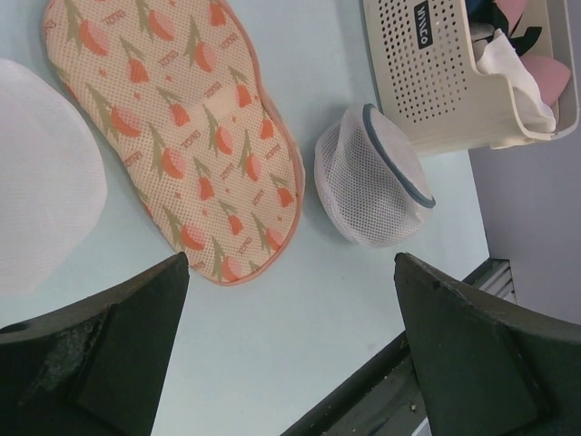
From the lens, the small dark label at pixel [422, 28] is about 473mm away.
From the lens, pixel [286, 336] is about 436mm away.
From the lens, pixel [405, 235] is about 472mm away.
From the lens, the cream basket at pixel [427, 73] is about 484mm away.
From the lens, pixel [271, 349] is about 422mm away.
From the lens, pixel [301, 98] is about 471mm away.
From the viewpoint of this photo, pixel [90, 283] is 310mm away.
